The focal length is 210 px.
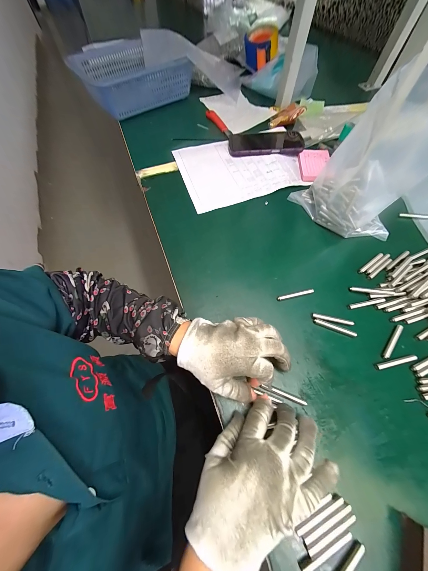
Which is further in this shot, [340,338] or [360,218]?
[360,218]

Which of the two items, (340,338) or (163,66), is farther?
(163,66)

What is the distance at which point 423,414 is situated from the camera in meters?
0.262

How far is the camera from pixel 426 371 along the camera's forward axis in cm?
28.2

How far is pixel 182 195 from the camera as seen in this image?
446 mm

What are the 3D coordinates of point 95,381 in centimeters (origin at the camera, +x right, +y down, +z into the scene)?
(-12.6, 10.3, 22.6)

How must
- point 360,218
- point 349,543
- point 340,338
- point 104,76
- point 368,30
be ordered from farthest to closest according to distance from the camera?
point 368,30, point 104,76, point 360,218, point 340,338, point 349,543

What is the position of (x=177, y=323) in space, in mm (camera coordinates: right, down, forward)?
(-45, 48, 264)

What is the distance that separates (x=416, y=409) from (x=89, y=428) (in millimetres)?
374

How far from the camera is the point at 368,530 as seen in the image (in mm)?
217

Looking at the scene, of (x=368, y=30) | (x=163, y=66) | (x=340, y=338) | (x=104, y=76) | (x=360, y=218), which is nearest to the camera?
(x=340, y=338)

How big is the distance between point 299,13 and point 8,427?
826 millimetres

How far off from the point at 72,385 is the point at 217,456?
0.159 m

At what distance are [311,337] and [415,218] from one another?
343mm

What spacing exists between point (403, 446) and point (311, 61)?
2.737ft

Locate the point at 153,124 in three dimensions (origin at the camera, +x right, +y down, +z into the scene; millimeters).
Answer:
(-191, -505, 668)

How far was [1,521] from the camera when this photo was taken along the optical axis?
0.419 feet

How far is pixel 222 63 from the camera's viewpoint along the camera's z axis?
0.723 m

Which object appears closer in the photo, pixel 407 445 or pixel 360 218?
pixel 407 445

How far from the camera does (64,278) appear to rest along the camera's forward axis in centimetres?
26.2

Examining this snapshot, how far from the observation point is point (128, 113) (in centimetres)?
59.7

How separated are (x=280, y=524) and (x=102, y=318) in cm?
27.7

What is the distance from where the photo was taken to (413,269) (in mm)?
350
